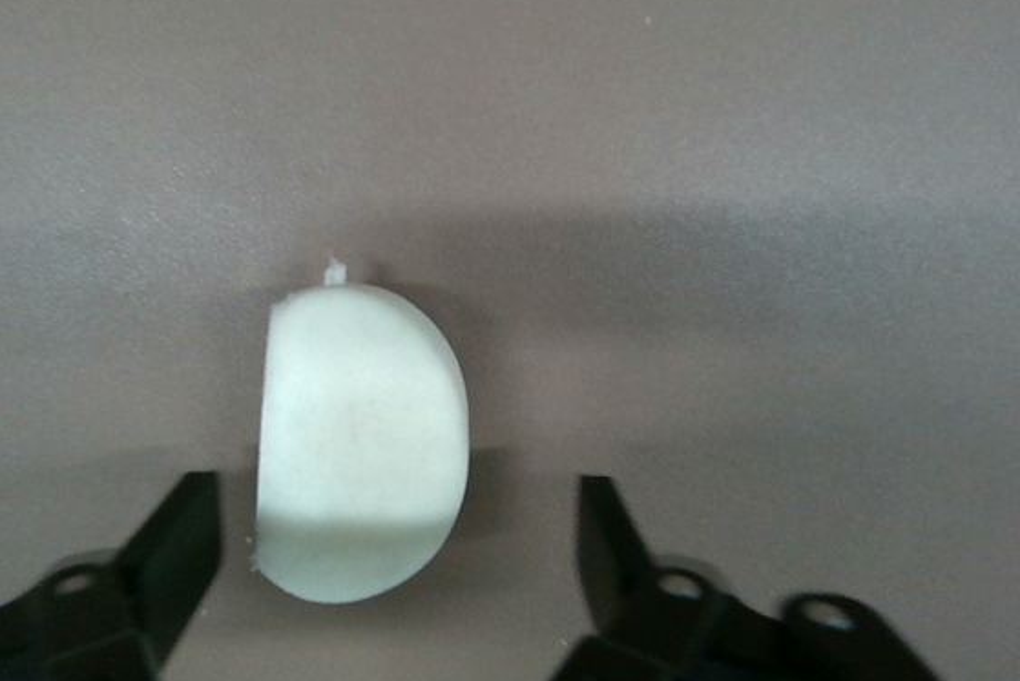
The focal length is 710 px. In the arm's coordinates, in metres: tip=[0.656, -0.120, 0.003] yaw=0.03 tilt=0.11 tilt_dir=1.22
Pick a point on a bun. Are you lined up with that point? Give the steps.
Bun: pixel (362, 440)
Spot straight below the gripper: (397, 525)
Error right in the picture ≈ -0.006 m
Error up in the picture ≈ 0.026 m
Picture right, in the arm's axes = (cos(yaw), sin(yaw)) = (cos(0.03), sin(0.03)) = (1.000, 0.030)
Picture up, in the arm's axes = (-sin(yaw), cos(yaw)) = (-0.030, 1.000)
Move = error right × picture right + error up × picture up = -0.006 × (1.000, 0.030) + 0.026 × (-0.030, 1.000) = (-0.007, 0.026) m
New position = tip + move = (0.656, -0.120) + (-0.007, 0.026) = (0.649, -0.094) m
Length of the move = √((-0.007)² + 0.026²) = 0.027 m
Lined up (within 0.02 m)? 0.027 ≥ 0.02, so no
